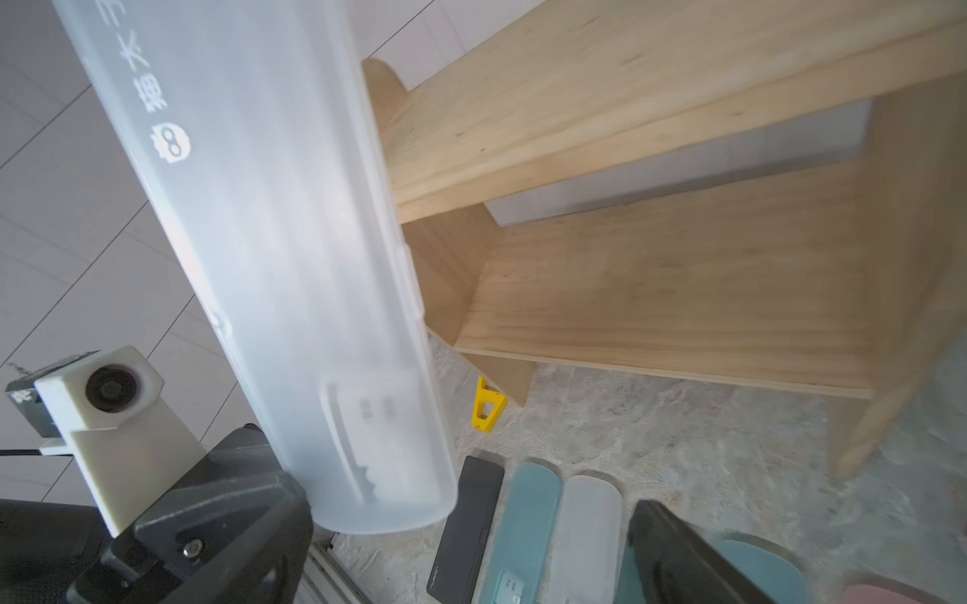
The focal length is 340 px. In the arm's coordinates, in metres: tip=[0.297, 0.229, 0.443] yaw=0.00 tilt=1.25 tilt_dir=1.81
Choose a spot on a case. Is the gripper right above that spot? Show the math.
Case: pixel (271, 260)
Where the gripper would land: (705, 600)
Gap right in the image ≈ -0.031 m
Gap up in the image ≈ 0.057 m
Image right, in the arm's axes = (cos(yaw), sin(yaw)) = (cos(0.00), sin(0.00)) = (1.000, 0.000)
Image up, in the arm's axes = (-sin(yaw), cos(yaw)) = (0.000, 1.000)
Move = gap right × image right + gap up × image up = -0.031 × (1.000, 0.000) + 0.057 × (0.000, 1.000) = (-0.031, 0.057) m
Goal = tip + move = (0.297, 0.229) + (-0.031, 0.057) = (0.266, 0.286) m
Length of the move = √((-0.031)² + 0.057²) = 0.065 m
Lined up (within 0.02 m)? 0.065 ≥ 0.02, so no
